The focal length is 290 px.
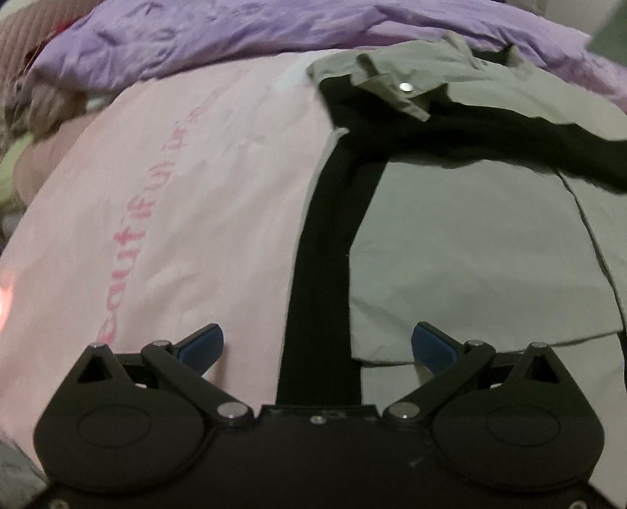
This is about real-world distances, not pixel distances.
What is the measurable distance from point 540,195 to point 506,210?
4.7 cm

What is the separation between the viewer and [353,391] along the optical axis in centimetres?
12.6

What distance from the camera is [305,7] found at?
0.47m

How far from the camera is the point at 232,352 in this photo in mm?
148

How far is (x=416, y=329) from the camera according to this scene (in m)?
0.13

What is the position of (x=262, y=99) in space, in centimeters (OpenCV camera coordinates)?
(-6.6, -18.4, 30.4)

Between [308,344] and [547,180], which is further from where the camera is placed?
[547,180]

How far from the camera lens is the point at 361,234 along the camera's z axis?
0.567 feet

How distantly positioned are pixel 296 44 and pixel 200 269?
41.1 cm

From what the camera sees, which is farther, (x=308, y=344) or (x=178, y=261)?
(x=178, y=261)

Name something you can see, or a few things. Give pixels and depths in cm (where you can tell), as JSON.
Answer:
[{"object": "large grey-green jacket", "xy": [470, 243], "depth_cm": 16.5}, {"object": "pink bed sheet", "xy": [176, 176], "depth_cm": 23.7}, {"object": "crumpled purple duvet", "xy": [195, 35], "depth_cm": 38.7}, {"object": "black band", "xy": [325, 255]}, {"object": "metal snap", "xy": [405, 87], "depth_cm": 23.0}]

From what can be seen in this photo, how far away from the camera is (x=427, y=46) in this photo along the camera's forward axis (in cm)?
32.3

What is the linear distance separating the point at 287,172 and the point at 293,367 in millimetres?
150

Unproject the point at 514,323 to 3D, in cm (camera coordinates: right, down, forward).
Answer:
(11.0, 3.8, 13.5)

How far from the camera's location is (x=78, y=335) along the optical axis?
155mm

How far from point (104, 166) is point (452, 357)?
1.237 feet

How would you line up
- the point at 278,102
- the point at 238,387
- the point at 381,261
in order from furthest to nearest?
the point at 278,102
the point at 381,261
the point at 238,387

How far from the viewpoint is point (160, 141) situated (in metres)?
0.28
